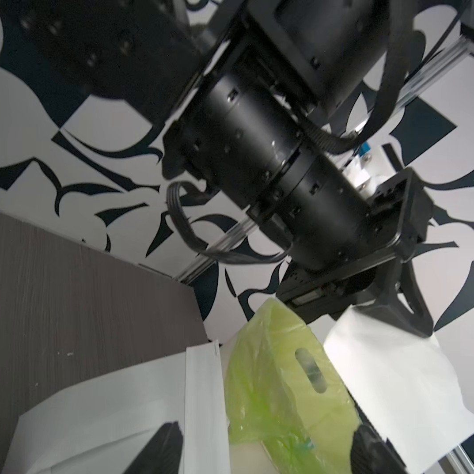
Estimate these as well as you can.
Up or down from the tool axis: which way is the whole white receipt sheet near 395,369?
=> In the gripper frame, the vertical direction toward the whole white receipt sheet near 395,369 is down.
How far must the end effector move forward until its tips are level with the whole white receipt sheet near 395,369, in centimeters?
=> Along the gripper's pointing direction, the whole white receipt sheet near 395,369 lies ahead of the fingertips by 6.8 centimeters.
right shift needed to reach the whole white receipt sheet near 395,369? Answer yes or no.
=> Yes
